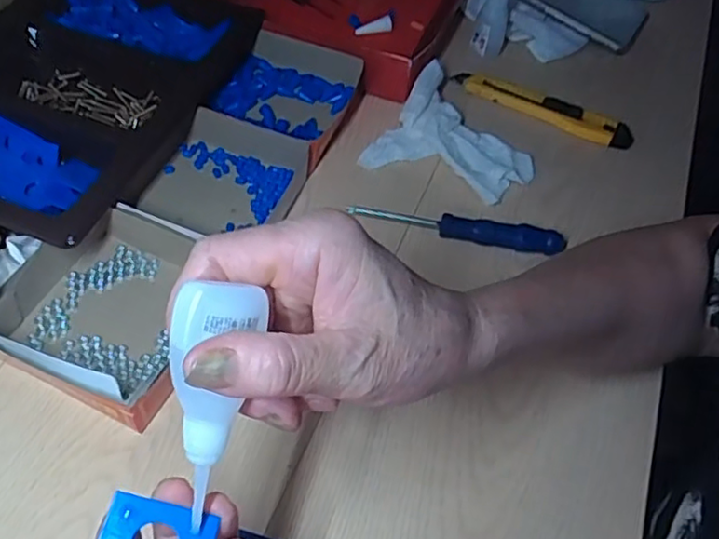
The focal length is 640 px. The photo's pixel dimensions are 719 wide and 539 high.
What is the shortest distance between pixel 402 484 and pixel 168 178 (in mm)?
292

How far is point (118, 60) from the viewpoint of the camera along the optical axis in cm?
52.7

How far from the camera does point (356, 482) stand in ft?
1.193

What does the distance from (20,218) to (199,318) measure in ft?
0.807

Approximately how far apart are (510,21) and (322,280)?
497 mm

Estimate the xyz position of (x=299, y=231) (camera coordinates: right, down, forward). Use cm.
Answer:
(-2.2, -1.4, 23.5)

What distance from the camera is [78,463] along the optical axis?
353mm

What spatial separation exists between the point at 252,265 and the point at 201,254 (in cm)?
1.9

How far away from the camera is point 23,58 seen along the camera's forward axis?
1.728 feet

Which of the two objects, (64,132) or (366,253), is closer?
(366,253)

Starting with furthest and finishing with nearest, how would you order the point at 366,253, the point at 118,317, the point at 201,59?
the point at 201,59, the point at 118,317, the point at 366,253

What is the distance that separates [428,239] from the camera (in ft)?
1.601

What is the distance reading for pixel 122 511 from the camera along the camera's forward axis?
0.764ft

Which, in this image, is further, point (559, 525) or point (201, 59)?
point (201, 59)

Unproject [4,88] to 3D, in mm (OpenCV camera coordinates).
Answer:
(-301, -153, 525)

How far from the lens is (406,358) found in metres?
0.242

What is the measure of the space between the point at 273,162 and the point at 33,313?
0.694 ft

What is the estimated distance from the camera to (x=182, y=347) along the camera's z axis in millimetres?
216

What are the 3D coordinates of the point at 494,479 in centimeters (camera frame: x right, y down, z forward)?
(8.0, 12.6, 38.4)

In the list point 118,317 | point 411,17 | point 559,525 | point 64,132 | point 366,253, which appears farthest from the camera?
point 411,17

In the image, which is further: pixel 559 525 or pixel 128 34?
pixel 128 34

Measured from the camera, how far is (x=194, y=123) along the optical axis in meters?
0.500

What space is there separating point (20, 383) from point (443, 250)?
12.07 inches
